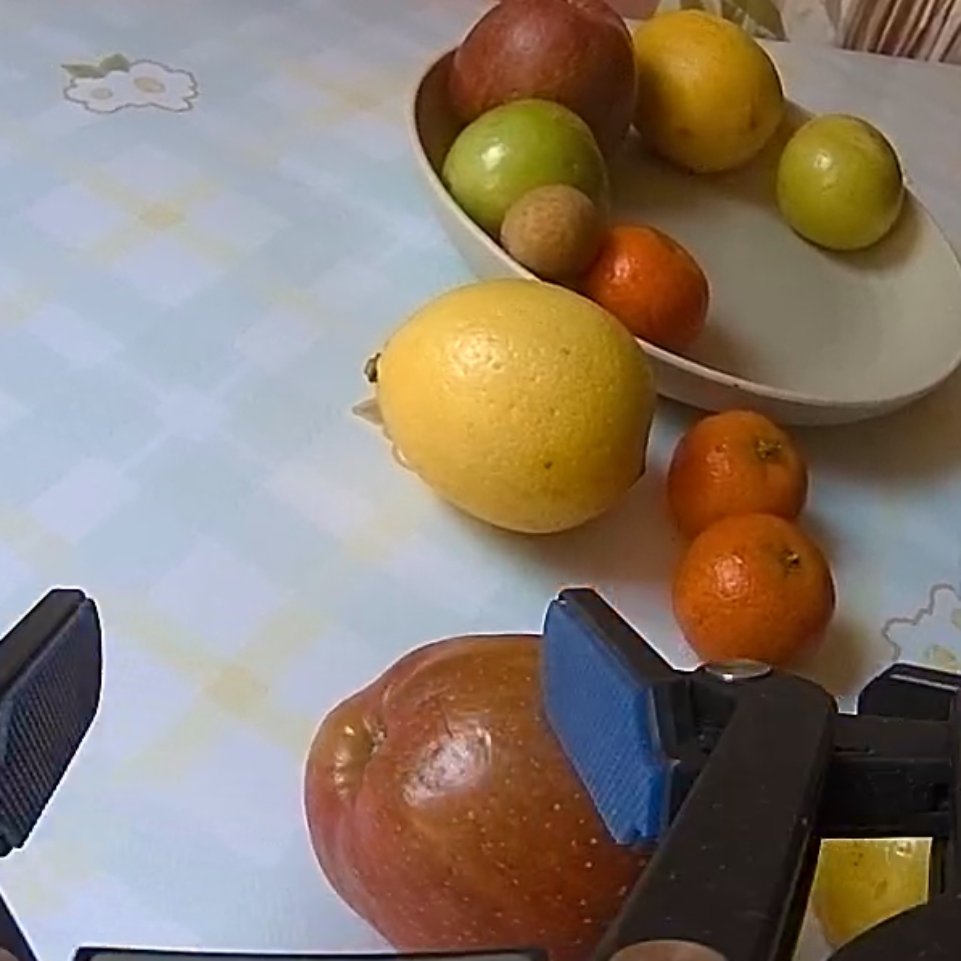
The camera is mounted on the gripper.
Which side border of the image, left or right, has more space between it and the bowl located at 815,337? left
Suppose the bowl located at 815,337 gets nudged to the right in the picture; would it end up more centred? no
